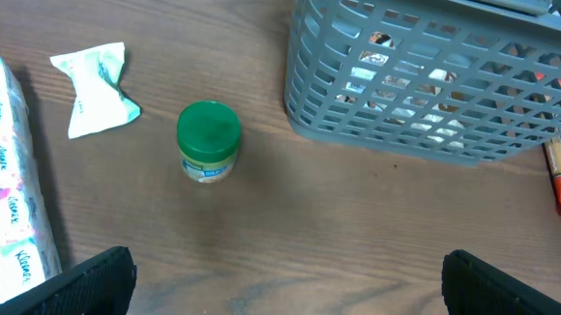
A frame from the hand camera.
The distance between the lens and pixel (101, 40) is 45 cm.
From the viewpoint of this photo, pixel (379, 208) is 42 cm away.
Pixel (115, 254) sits 9 cm from the camera.
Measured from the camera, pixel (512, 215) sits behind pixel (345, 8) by 23 cm.
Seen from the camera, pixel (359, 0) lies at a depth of 24 cm.
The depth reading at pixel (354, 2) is 24 cm.
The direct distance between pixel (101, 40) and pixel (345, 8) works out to 38 cm.
